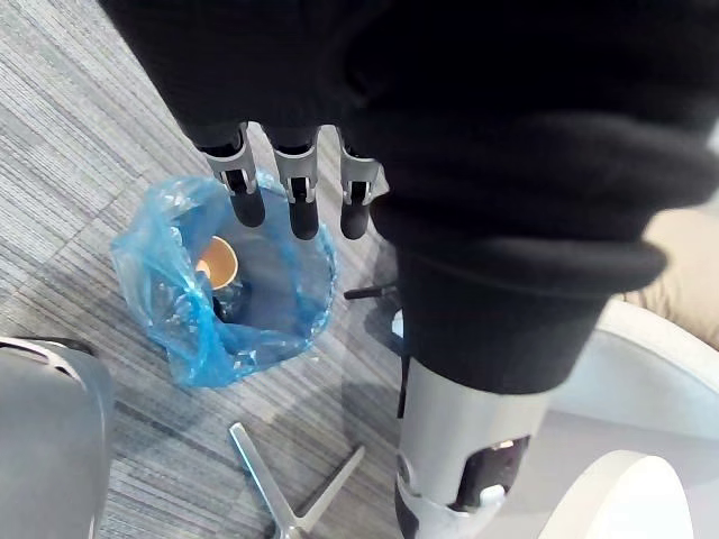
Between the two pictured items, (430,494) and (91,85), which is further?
(91,85)

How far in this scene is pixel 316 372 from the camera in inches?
30.55

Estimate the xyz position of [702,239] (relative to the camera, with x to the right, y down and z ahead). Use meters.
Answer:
(0.634, -0.076, 0.640)

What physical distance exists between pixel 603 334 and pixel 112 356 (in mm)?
744

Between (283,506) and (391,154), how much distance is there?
793 millimetres

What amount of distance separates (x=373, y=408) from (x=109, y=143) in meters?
0.760

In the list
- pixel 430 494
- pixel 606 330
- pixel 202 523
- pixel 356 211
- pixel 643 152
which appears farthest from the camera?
pixel 202 523

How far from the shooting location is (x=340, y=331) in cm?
81.5

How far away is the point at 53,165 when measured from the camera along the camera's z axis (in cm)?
50.3

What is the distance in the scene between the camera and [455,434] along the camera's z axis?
67mm

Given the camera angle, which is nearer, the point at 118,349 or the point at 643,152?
the point at 643,152

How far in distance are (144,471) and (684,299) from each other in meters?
0.977

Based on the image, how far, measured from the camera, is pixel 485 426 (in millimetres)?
65

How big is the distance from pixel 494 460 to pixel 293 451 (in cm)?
76.8

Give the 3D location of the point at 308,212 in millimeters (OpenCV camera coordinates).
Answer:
(-31, -35, 175)

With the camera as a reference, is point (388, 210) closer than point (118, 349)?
Yes

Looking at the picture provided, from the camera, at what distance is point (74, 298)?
51.7cm

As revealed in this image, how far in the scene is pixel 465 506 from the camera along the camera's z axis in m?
0.075

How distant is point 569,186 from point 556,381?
0.127 ft

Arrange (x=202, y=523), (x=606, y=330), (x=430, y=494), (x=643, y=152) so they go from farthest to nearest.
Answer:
(x=202, y=523) → (x=606, y=330) → (x=430, y=494) → (x=643, y=152)

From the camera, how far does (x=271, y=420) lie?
0.711 m

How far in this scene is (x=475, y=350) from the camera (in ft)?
0.195

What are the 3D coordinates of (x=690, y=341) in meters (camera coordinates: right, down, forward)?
(0.404, 0.078, 0.424)
